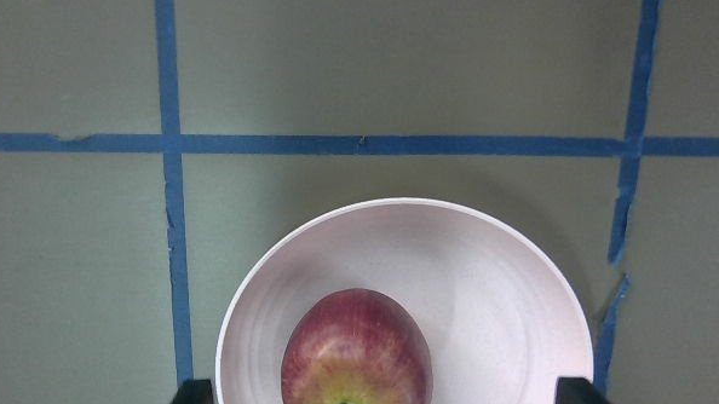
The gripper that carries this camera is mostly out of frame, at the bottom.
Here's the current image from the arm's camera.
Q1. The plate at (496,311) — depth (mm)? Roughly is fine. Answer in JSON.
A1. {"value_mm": 307}

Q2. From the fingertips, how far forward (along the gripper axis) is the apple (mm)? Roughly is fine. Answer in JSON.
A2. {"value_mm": 82}

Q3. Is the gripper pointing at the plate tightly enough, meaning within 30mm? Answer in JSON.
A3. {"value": false}

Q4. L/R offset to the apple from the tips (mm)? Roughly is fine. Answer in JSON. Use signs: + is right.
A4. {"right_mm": -6}

